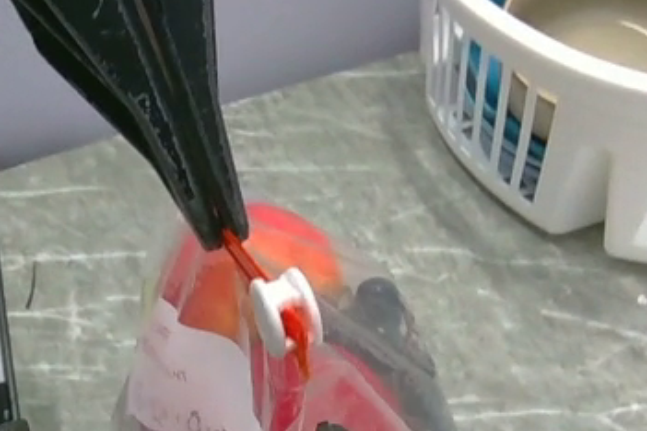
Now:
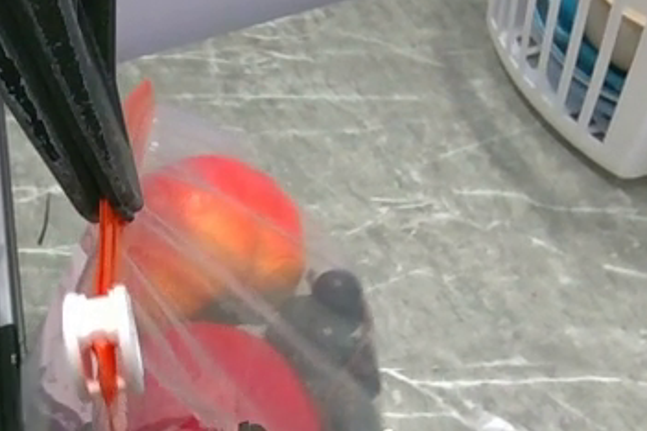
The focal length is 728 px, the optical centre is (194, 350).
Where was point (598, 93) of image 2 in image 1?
[524, 160]
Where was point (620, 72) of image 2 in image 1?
[541, 142]
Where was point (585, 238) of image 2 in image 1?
[523, 287]
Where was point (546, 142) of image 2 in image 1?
[484, 204]
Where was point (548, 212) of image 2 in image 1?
[490, 266]
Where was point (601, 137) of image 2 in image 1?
[531, 198]
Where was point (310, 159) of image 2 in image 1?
hidden
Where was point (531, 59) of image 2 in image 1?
[466, 132]
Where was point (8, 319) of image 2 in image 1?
[0, 378]
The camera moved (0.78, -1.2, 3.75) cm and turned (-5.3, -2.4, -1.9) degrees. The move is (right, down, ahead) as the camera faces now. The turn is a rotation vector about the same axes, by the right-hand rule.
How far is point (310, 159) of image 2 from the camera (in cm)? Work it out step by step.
Same point in image 1: hidden, so can't triangulate
Depth ≈ 52.3 cm
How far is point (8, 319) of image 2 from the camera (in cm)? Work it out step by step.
Same point in image 1: (0, 378)
Lens distortion: small
Without the rotation = (0, 378) rotated by (5.3, 2.4, 1.9) degrees = (32, 305)
Disparity in x = 32 − 8 = 24 px
Pixels from centre = 32 − 194 = -162 px
Depth = (focal length × move right − pixels from centre × move ahead) / disparity = (728 × 0.78 − (-162) × 3.75) / 24 = (567.84 − (-607.5)) / 24 = 1175.34 / 24 = 49.0 cm
